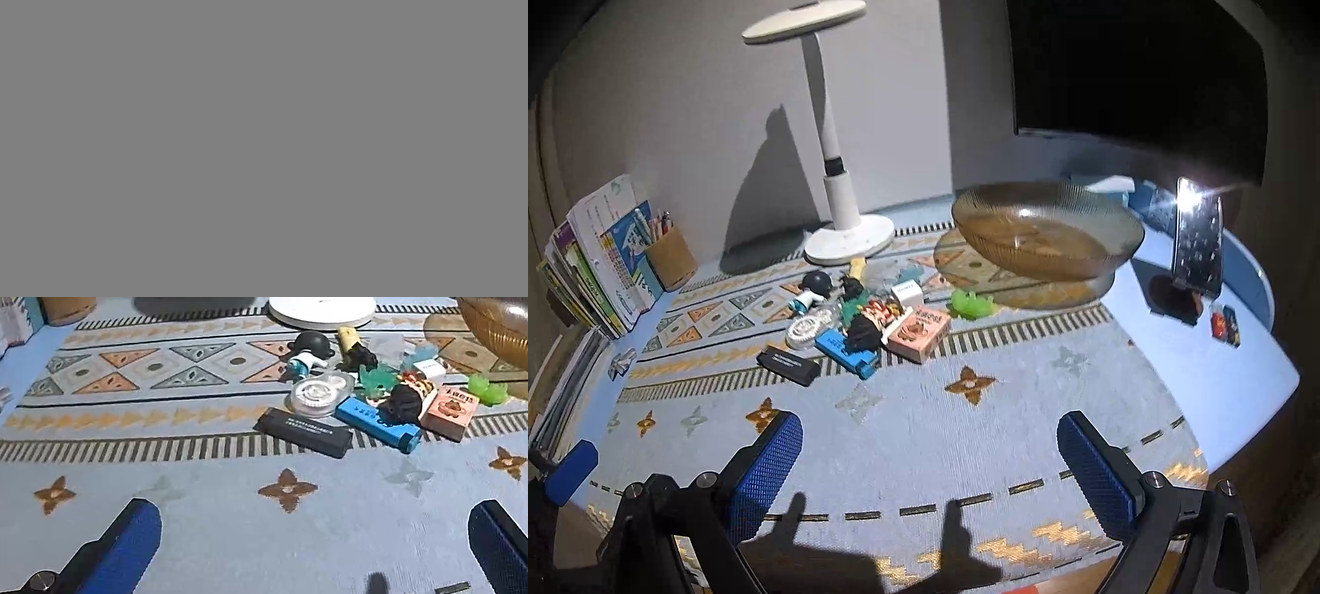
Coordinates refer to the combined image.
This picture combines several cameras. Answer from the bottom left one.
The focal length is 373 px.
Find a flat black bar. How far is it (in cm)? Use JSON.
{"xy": [304, 433], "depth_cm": 31.3}
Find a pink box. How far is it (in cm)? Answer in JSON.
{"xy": [451, 408], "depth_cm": 33.2}
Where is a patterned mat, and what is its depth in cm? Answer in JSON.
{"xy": [219, 512], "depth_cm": 25.6}
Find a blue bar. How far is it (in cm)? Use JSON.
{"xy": [379, 424], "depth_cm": 32.3}
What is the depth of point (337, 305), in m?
0.519
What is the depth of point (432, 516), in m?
0.258
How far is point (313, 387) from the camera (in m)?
0.364
